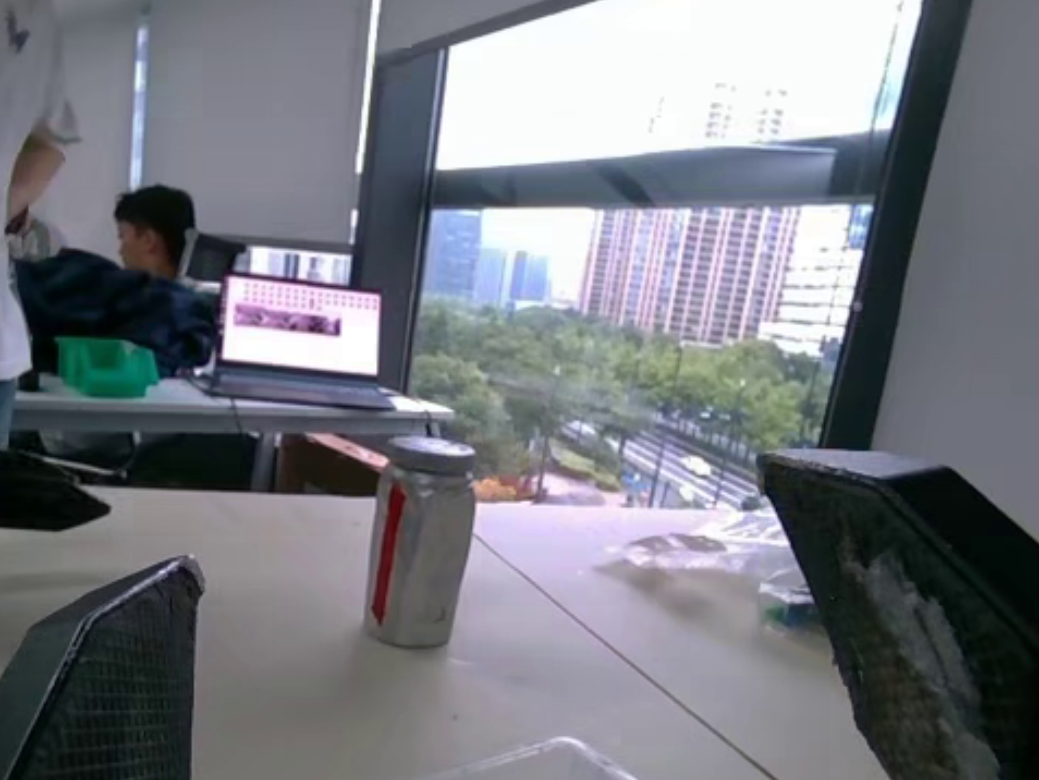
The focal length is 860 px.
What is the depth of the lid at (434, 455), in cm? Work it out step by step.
Physical size ≈ 4.5 cm
Opposite edges: (391, 448), (473, 462)
Size in pixels = sqrt((473 - 391)^2 + (462 - 448)^2) = 83 px
Depth = focal length * physical size / size in pixels = 860 * 4.5 / 83 = 46.6 cm
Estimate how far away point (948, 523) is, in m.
0.069
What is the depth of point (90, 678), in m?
0.074
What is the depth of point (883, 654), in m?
0.076
